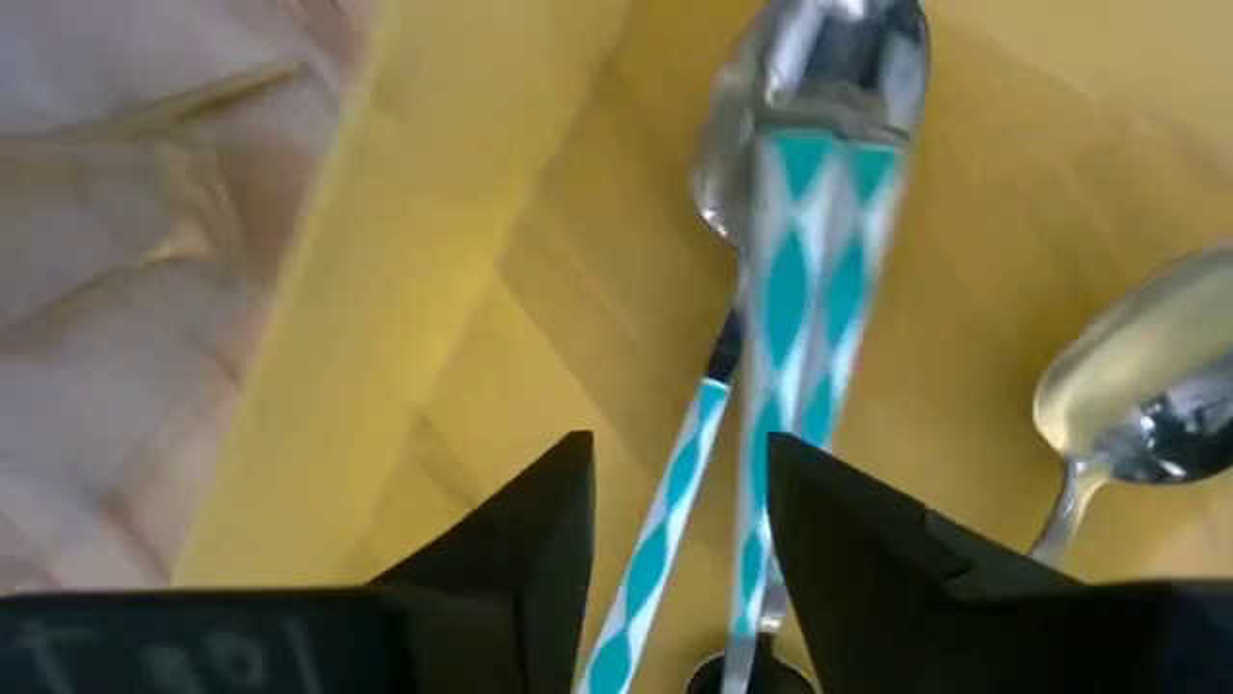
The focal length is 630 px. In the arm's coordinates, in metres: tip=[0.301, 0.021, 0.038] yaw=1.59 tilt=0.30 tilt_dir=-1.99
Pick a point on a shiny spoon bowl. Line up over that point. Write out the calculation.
Shiny spoon bowl: at (1137, 376)
Going straight down, the gripper lands at: (717, 392)
Gap right in the picture ≈ 0.079 m
Gap up in the picture ≈ 0.011 m
Picture right, in the arm's axes = (cos(yaw), sin(yaw)) = (cos(1.59), sin(1.59)) = (-0.019, 1.000)
Picture up, in the arm's axes = (-sin(yaw), cos(yaw)) = (-1.000, -0.019)
Move = gap right × picture right + gap up × picture up = 0.079 × (-0.019, 1.000) + 0.011 × (-1.000, -0.019) = (-0.013, 0.079) m
Goal = tip + move = (0.301, 0.021) + (-0.013, 0.079) = (0.288, 0.100) m
Distance to move = √((-0.013)² + 0.079²) = 0.080 m
Lined up before the move (within 0.02 m)? 0.080 ≥ 0.02, so no
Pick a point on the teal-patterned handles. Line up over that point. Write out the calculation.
Teal-patterned handles: at (794, 309)
Going straight down, the gripper lands at: (717, 392)
Gap right in the picture ≈ 0.016 m
Gap up in the picture ≈ 0.022 m
Picture right, in the arm's axes = (cos(yaw), sin(yaw)) = (cos(1.59), sin(1.59)) = (-0.019, 1.000)
Picture up, in the arm's axes = (-sin(yaw), cos(yaw)) = (-1.000, -0.019)
Move = gap right × picture right + gap up × picture up = 0.016 × (-0.019, 1.000) + 0.022 × (-1.000, -0.019) = (-0.022, 0.016) m
Goal = tip + move = (0.301, 0.021) + (-0.022, 0.016) = (0.279, 0.037) m
Distance to move = √((-0.022)² + 0.016²) = 0.027 m
Lined up before the move (within 0.02 m)? 0.027 ≥ 0.02, so no
